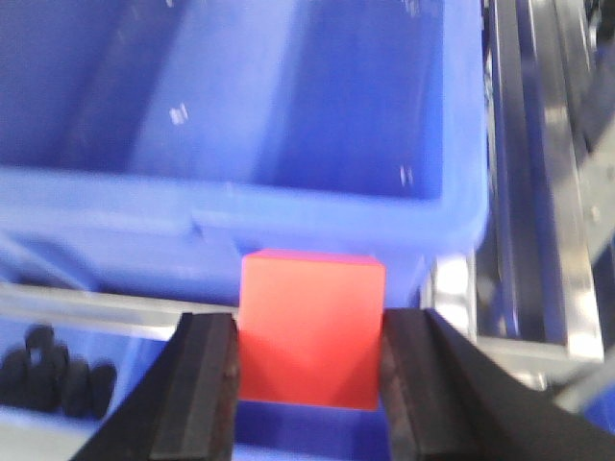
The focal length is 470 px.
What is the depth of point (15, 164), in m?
0.38
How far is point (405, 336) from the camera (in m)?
0.10
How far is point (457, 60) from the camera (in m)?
0.22
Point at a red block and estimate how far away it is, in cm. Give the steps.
Pixel: (309, 327)
Opposite edges: (305, 405), (314, 253)
Apparent size = sqrt((314 - 305)^2 + (405 - 253)^2) = 152 px
Actual size ≈ 3.6 cm
Depth = focal length * actual size / apparent size = 470 * 3.6 / 152 = 11.1 cm
